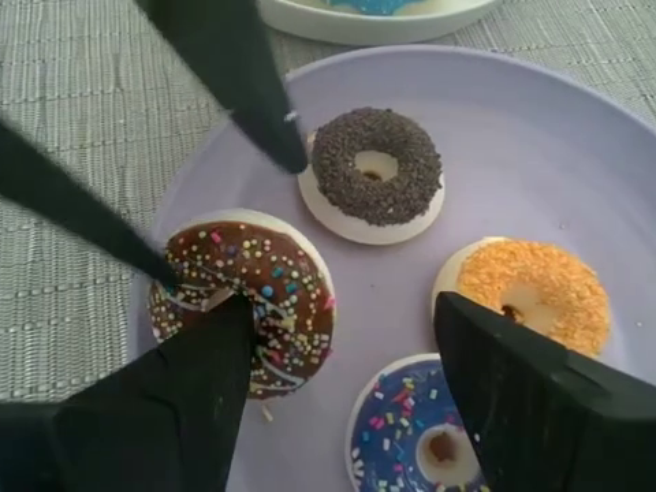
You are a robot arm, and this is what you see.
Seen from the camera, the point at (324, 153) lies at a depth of 149 mm.
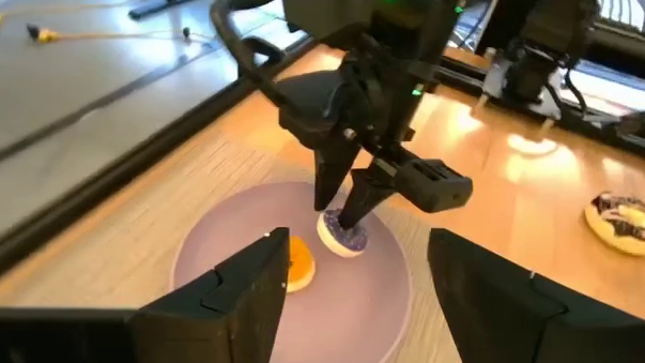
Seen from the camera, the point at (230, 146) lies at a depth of 423 mm.
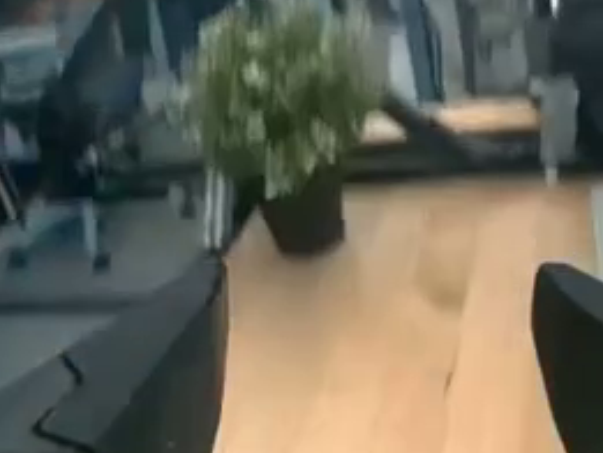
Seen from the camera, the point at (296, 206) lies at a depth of 655 mm.
